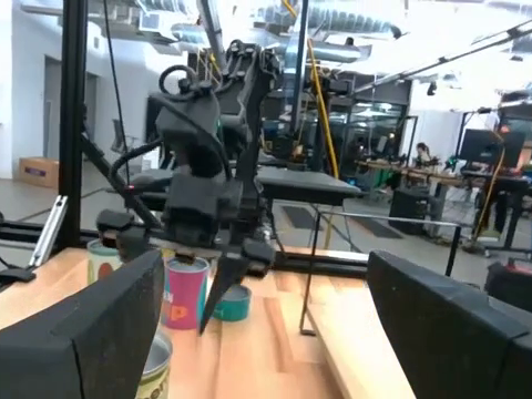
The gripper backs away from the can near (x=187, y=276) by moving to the right.
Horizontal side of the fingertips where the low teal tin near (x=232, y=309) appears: left
